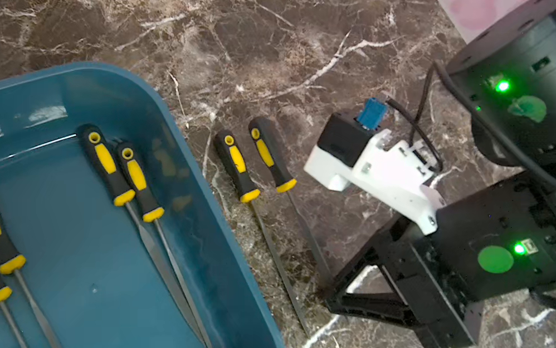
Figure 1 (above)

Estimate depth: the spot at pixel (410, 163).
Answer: 27.0cm
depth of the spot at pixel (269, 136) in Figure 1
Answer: 35.2cm
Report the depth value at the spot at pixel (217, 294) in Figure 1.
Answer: 26.4cm
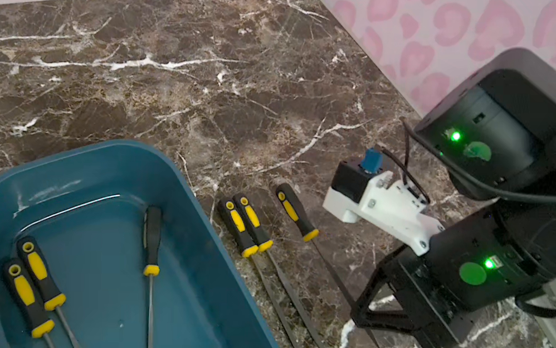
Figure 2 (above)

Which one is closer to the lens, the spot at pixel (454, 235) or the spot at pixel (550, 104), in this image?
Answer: the spot at pixel (550, 104)
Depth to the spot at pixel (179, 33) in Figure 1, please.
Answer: 35.3cm
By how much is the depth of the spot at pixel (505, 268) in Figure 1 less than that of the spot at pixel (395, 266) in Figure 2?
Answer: 6.5cm
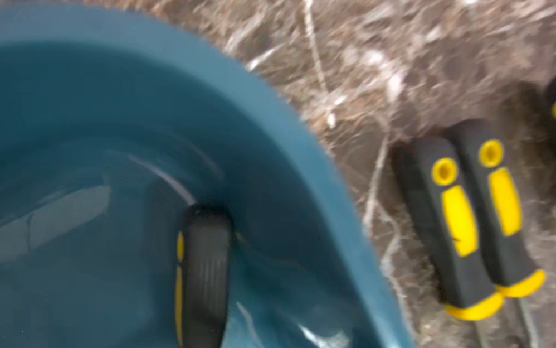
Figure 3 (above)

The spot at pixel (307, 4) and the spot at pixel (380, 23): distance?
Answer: 2.8cm
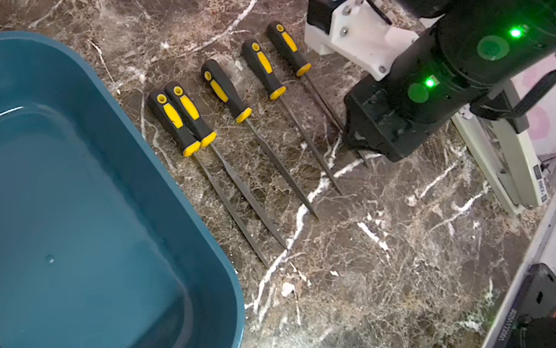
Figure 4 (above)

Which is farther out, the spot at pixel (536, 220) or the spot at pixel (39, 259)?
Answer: the spot at pixel (536, 220)
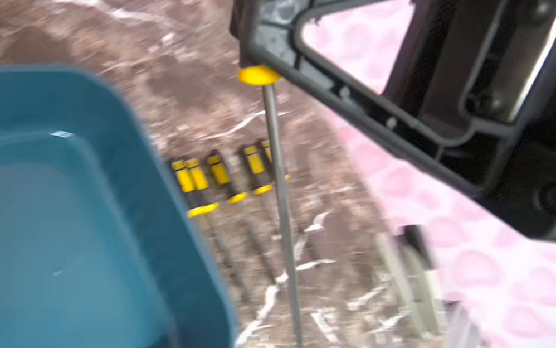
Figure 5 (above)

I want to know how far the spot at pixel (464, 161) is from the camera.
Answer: 12.1cm
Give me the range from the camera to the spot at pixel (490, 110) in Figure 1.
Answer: 20.0cm
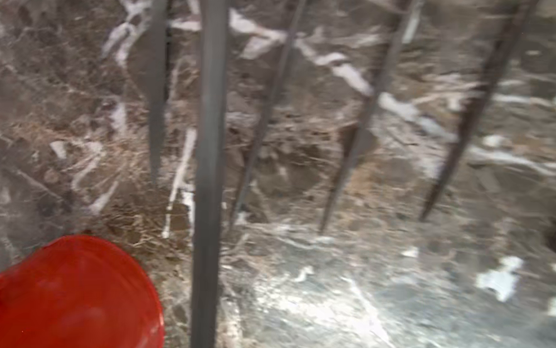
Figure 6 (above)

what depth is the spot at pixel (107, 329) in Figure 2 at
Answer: 27.5cm
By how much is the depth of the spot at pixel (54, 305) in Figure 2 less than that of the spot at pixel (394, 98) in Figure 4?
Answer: 6.6cm
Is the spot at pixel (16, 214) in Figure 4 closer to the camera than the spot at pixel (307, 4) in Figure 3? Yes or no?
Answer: no
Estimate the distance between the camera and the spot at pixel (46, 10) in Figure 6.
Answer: 17.4cm
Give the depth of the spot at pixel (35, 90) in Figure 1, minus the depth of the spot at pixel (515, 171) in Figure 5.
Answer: 9.7cm
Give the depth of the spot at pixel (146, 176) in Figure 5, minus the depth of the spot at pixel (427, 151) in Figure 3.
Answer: 15.6cm
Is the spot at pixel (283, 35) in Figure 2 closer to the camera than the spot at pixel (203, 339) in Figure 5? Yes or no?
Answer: no
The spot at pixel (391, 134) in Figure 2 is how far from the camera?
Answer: 60.2cm
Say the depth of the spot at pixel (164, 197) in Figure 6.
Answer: 18.4cm
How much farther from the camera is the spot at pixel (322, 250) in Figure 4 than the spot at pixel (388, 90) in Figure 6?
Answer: 19.2cm
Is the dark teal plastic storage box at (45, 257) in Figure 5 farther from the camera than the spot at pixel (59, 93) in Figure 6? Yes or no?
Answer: yes
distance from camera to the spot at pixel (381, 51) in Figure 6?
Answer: 17.1cm
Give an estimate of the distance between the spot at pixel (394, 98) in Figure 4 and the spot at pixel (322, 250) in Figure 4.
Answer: 13.8cm
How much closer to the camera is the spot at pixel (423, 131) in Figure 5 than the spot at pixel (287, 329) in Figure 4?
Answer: 20.3cm
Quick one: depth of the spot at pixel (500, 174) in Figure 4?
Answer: 52.2cm
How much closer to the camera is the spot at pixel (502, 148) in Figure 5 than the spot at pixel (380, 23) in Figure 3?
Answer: 3.3cm
